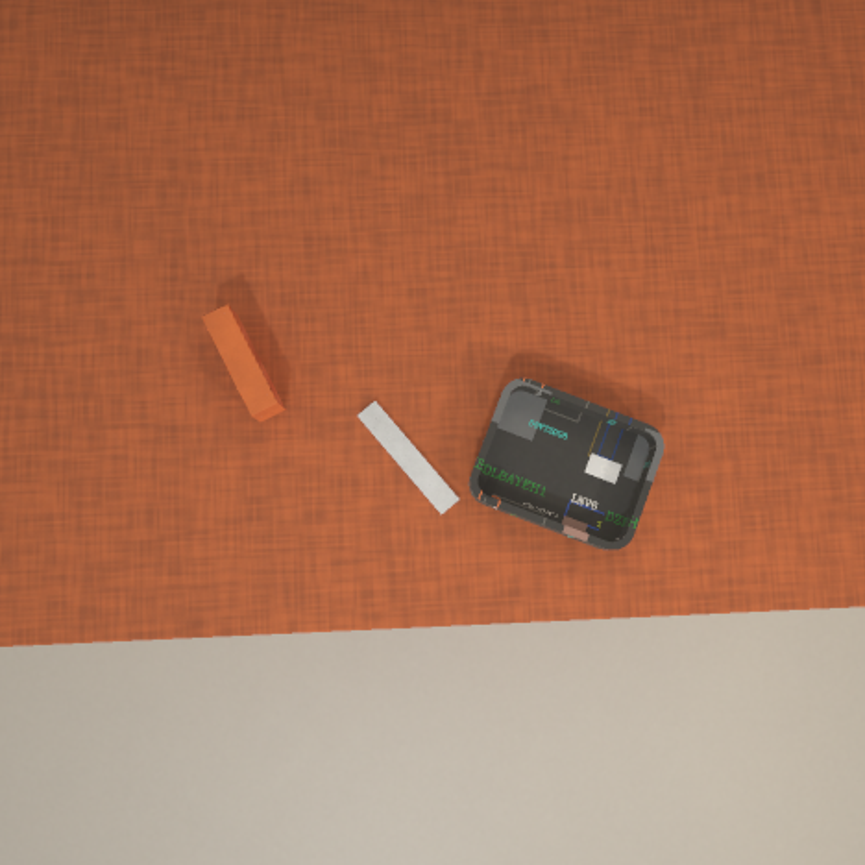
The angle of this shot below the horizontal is 82°.
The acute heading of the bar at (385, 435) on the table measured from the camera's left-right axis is 50°.
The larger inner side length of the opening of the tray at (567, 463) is 15.6 centimetres.
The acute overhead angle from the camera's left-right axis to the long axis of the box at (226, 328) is 63°.
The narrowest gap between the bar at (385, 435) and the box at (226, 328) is 7.4 centimetres.
